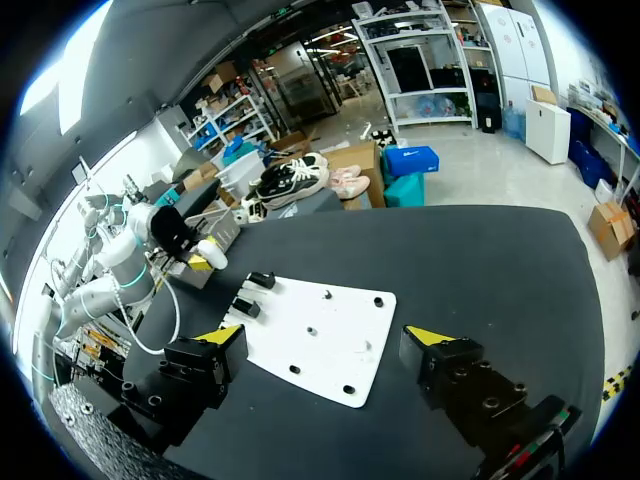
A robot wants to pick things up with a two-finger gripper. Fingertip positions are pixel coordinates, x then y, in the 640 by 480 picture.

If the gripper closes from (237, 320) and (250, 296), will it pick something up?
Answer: Yes

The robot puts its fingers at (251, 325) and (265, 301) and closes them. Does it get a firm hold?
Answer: Yes

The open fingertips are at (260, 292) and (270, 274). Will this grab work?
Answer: Yes

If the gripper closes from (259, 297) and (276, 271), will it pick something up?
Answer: Yes

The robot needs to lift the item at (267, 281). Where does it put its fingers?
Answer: [[261, 298], [268, 269]]

